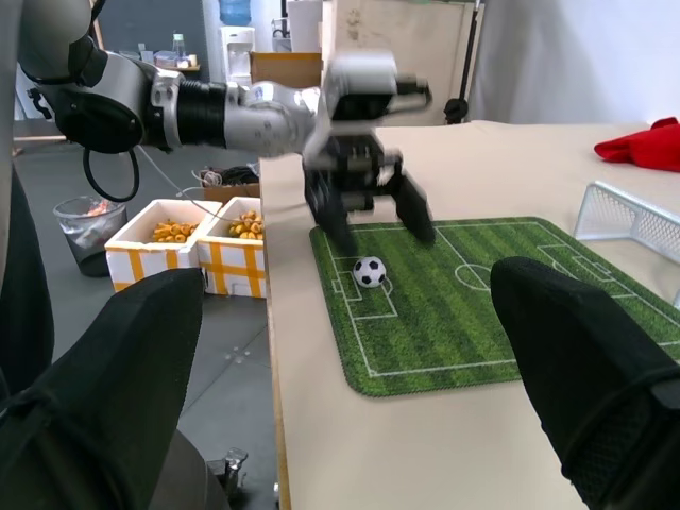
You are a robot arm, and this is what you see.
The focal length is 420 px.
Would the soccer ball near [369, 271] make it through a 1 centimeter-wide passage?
No
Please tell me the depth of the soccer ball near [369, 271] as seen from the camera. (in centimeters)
Around 28.8 centimeters.
